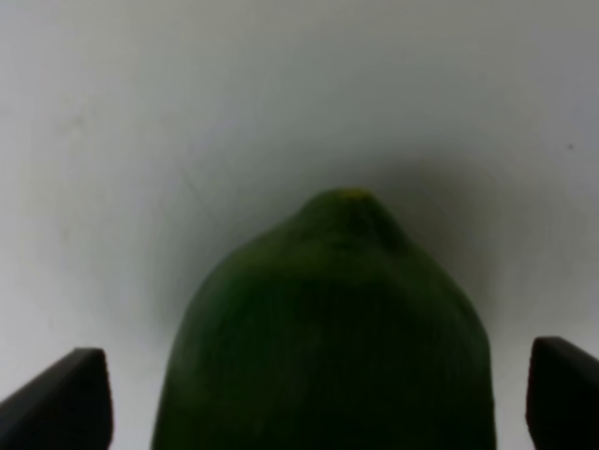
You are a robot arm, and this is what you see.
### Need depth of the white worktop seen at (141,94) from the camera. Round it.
Somewhere near 13 cm.

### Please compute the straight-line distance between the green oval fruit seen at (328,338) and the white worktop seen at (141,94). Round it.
7 cm

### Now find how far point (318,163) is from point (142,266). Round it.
Roughly 5 cm in a straight line.

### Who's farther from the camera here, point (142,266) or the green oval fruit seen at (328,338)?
My answer is point (142,266).

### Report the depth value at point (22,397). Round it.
Looks like 10 cm.

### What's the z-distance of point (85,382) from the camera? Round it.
11 cm.

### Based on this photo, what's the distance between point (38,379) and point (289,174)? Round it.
About 7 cm, straight-line.

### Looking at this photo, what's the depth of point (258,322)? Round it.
It's about 10 cm away.

